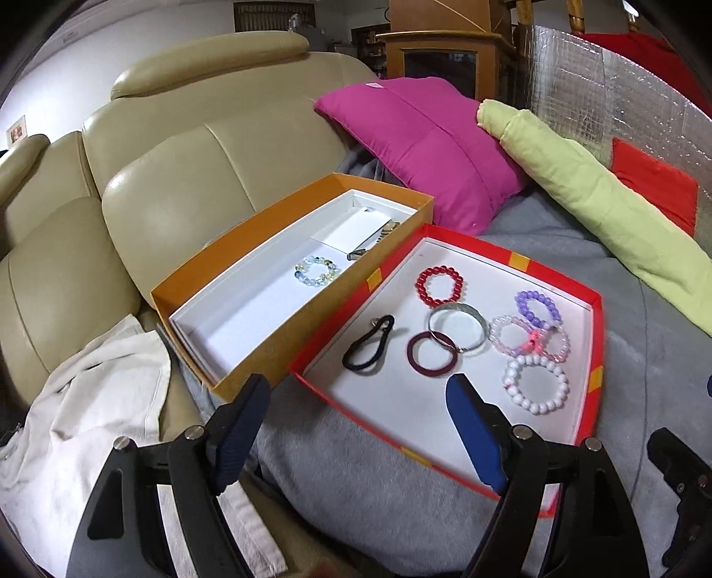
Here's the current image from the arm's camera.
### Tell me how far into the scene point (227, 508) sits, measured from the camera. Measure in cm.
17.7 cm

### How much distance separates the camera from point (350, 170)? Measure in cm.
50.5 cm

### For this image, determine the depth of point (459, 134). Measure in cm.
38.2 cm

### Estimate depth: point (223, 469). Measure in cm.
6.2 cm

